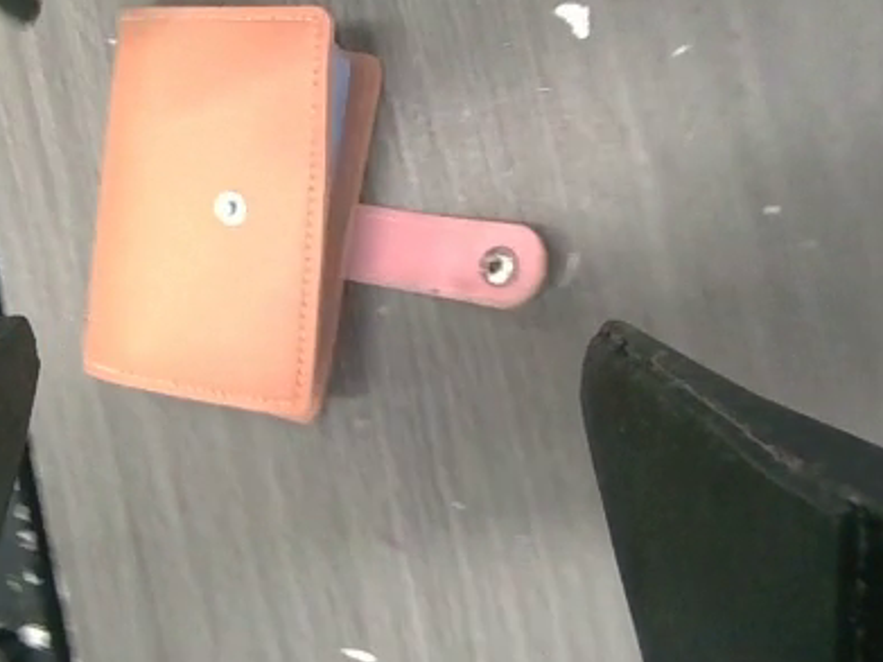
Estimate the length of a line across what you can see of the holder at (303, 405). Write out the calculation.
Physical size ≈ 11.9 cm
Edges: (101, 192), (539, 238)
Apparent size = √((539 - 101)² + (238 - 192)²) = 440 px
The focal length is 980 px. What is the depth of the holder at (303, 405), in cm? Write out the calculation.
Distance = focal length · physical size / apparent size = 980 · 11.9 / 440 = 26.5 cm
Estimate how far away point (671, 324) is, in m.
0.243
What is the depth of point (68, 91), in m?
0.301
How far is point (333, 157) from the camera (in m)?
0.250
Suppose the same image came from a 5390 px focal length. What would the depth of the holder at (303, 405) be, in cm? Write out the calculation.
Distance = focal length · physical size / apparent size = 5390 · 11.9 / 440 = 145.8 cm
